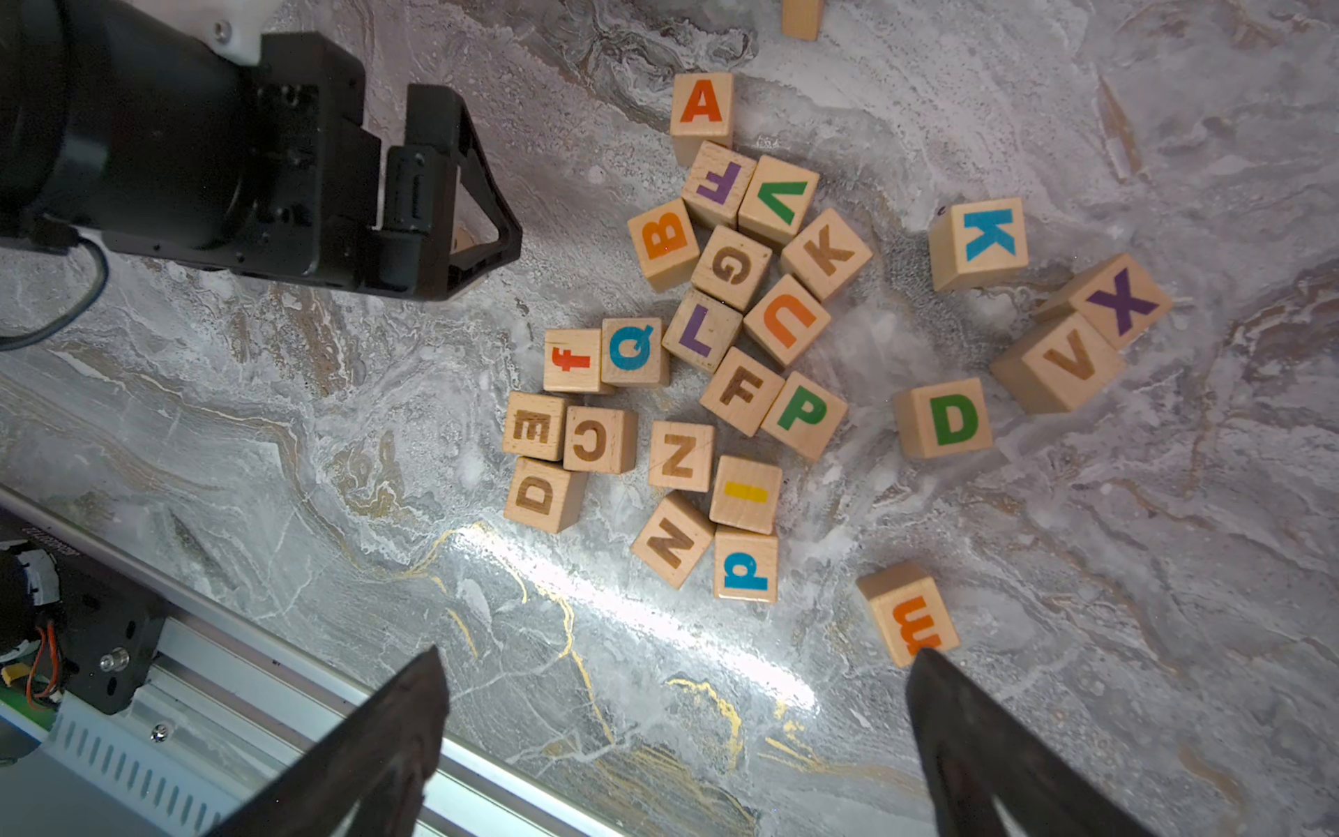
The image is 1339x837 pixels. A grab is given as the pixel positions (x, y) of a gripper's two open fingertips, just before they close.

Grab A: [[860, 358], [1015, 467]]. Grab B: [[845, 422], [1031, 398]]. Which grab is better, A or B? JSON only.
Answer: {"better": "A", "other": "blocked"}

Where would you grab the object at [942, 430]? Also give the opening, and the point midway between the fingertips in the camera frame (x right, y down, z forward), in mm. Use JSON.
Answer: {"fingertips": [[920, 363], [959, 472]], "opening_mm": 53, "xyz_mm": [132, 3, 229]}

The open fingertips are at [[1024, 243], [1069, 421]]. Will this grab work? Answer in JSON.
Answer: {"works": false, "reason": "blocked"}

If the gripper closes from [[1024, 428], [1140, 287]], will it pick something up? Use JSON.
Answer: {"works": true}

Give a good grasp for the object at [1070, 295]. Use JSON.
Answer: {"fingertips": [[993, 405], [1100, 255]]}

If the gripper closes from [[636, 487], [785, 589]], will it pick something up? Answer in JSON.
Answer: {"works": true}

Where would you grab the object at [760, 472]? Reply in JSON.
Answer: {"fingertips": [[637, 497], [796, 534]]}

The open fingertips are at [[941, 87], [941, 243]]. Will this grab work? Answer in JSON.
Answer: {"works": false, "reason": "finger_hits_object"}

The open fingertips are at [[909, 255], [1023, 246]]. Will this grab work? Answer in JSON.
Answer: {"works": true}

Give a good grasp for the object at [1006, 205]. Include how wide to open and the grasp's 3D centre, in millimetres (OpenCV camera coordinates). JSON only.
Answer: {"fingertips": [[964, 335], [978, 176]], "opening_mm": 74, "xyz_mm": [148, -71, 230]}

